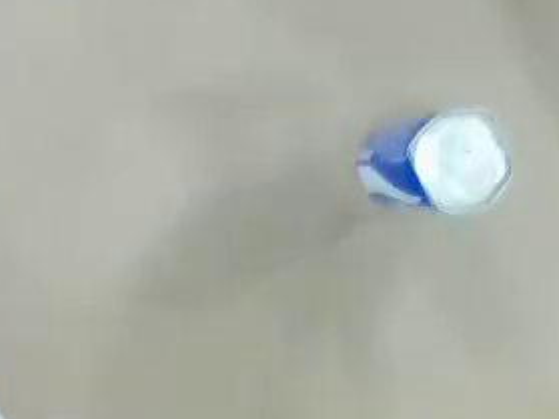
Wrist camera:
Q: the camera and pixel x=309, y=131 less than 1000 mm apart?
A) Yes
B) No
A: A
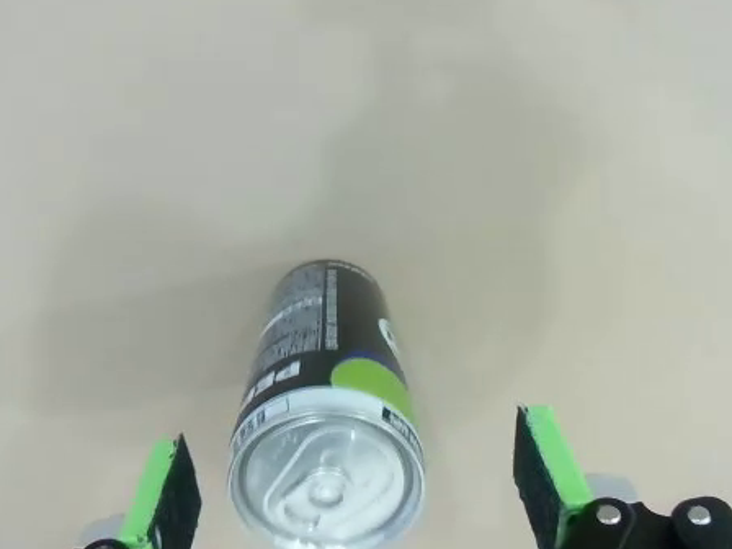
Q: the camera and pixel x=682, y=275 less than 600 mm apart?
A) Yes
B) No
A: A
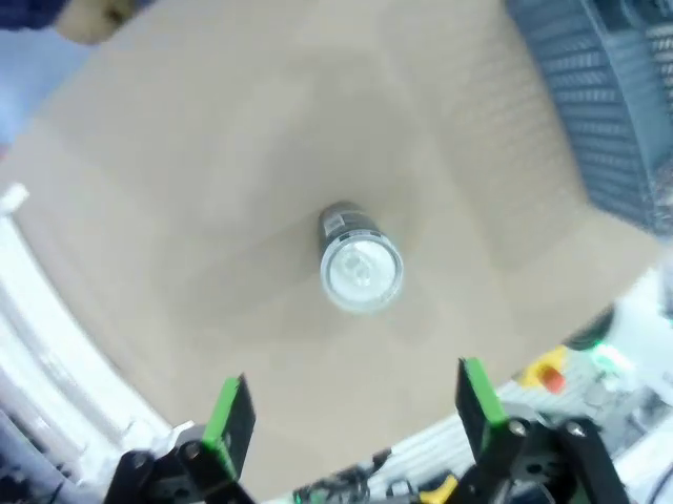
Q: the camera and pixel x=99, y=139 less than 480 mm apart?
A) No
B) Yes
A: B
